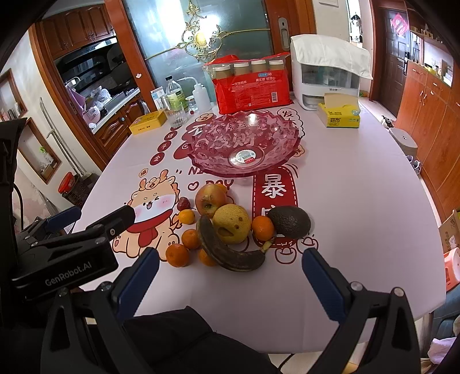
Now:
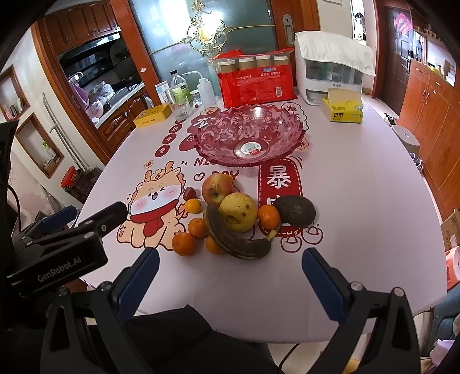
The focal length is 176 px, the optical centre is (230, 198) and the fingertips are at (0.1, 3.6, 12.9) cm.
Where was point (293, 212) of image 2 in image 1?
[287, 223]
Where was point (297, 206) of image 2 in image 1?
[292, 217]
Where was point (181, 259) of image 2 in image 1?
[175, 269]
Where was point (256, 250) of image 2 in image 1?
[250, 262]
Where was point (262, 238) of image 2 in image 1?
[256, 250]
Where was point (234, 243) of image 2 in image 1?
[226, 255]
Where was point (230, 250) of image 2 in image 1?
[222, 263]
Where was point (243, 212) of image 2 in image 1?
[236, 224]
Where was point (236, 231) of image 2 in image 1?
[229, 243]
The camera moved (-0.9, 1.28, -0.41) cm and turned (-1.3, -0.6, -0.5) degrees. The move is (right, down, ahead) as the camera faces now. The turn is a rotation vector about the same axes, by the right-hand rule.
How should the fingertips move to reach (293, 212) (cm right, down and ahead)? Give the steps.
Match in image 1: (287, 223)
Lens distortion: small
With the camera's turn undone = (287, 223) rotated by (1.3, 0.6, 0.5) degrees = (289, 220)
Parallax in y = 220 - 212 = 8 px, too small to triangulate
Estimated depth: about 28.4 cm
Right of the camera: about 10.6 cm
Down from the camera: about 2.4 cm
From the fingertips = (right, down, depth) - fingertips = (10.6, 2.4, 28.4) - (0.1, 3.6, 12.9) = (10.5, -1.2, 15.5) cm
Would the fingertips close on that exact spot? no
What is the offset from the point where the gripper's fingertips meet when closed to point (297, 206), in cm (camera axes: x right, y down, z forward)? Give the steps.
Match in image 1: (292, 217)
Lens distortion: small
With the camera's turn undone = (292, 217) rotated by (1.3, 0.6, 0.5) degrees = (294, 214)
Parallax in y = 214 - 206 = 8 px, too small to triangulate
Estimated depth: about 28.2 cm
Right of the camera: about 11.4 cm
Down from the camera: about 1.3 cm
From the fingertips = (right, down, depth) - fingertips = (11.4, 1.3, 28.2) - (0.1, 3.6, 12.9) = (11.3, -2.3, 15.3) cm
Would the fingertips close on that exact spot? no
